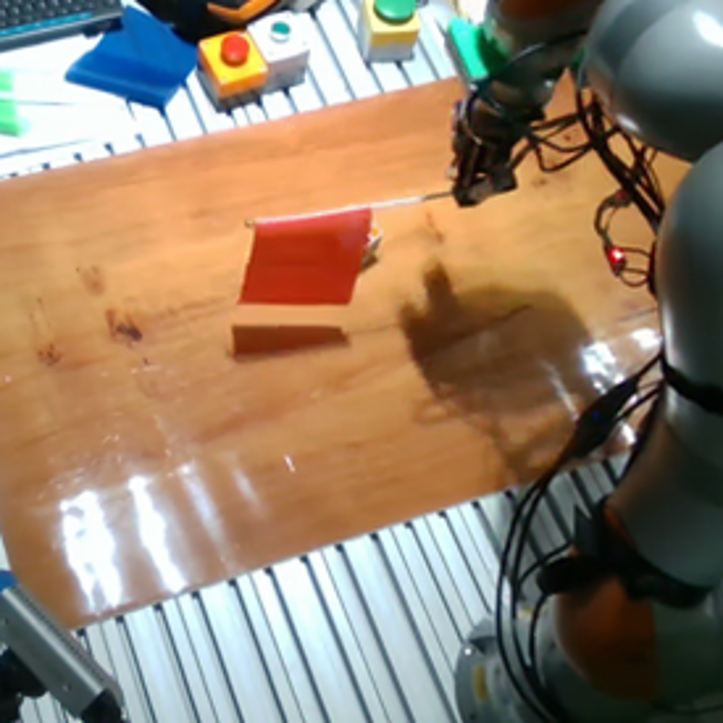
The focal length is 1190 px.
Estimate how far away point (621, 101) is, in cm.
91.2
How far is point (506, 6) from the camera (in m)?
1.100
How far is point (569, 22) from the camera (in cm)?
108.4
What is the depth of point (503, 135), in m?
1.238
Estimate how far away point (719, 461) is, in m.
0.868
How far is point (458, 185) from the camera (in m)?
1.368
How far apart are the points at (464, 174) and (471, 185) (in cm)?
3.0
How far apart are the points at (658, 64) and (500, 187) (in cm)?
39.5
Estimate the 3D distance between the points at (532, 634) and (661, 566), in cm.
15.2
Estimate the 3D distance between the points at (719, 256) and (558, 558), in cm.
34.5
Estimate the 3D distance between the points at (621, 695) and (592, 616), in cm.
7.7
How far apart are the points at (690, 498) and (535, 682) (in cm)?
34.7
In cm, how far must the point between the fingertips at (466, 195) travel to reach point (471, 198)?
3.0
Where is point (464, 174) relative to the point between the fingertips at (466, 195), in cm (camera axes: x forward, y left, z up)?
-2.5, 0.8, 2.1
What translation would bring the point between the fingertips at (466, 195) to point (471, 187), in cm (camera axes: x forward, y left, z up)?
-4.6, 0.3, 0.3
